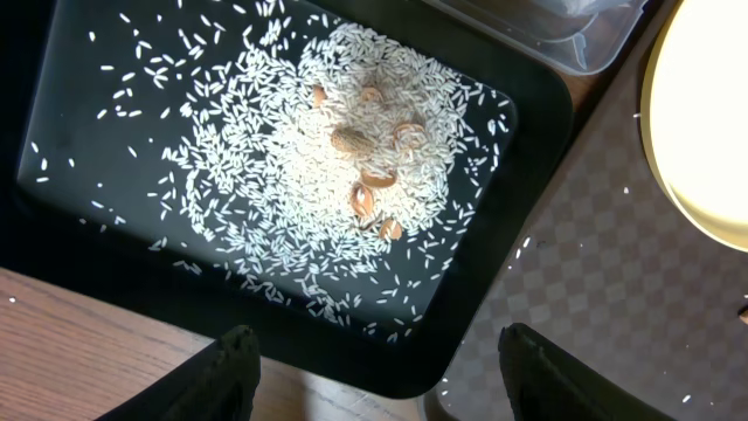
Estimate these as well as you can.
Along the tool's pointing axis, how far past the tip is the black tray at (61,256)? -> 9.5 cm
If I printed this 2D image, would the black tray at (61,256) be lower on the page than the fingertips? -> No
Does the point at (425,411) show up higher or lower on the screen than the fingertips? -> Lower
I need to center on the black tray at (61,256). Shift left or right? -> Left
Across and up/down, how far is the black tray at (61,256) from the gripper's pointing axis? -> Left by 16.5 cm / down by 3.6 cm
